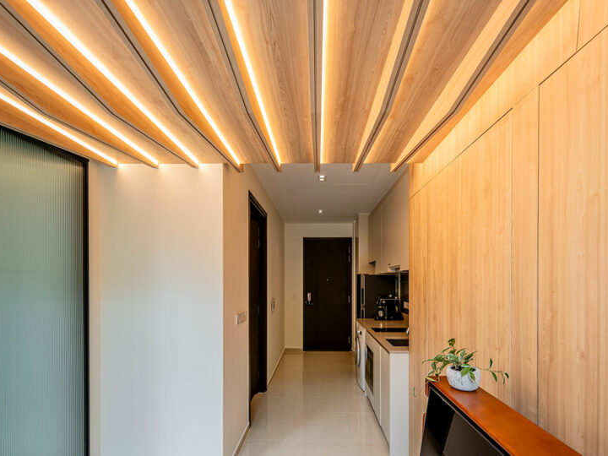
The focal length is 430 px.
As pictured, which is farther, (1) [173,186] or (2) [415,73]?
(1) [173,186]

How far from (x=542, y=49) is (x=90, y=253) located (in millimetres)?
2937

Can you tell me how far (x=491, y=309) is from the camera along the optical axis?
189 centimetres

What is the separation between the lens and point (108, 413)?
305cm

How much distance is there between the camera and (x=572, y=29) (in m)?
1.29

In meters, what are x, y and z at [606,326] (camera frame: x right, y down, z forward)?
(0.81, 0.26, 1.13)

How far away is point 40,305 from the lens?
253 centimetres

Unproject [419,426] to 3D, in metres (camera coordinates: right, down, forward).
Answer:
(0.83, 1.42, 3.06)

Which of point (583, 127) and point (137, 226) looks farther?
point (137, 226)

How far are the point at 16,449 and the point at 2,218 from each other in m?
1.22

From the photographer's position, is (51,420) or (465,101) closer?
(465,101)

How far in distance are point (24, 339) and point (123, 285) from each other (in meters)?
0.78

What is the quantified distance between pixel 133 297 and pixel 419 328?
2104 mm

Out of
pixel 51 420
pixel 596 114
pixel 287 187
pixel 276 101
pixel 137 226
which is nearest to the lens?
pixel 596 114

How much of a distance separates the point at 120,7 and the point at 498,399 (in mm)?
1920

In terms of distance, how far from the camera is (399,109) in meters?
2.09

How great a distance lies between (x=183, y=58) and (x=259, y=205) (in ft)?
10.7

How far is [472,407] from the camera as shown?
1.48 metres

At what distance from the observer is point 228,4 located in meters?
1.30

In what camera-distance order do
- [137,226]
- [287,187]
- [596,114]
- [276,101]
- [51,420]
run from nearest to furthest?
1. [596,114]
2. [276,101]
3. [51,420]
4. [137,226]
5. [287,187]

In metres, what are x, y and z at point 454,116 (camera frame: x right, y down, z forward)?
(0.73, -0.54, 2.06)

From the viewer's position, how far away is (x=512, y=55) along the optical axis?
1.61m

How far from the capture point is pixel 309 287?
8398 mm
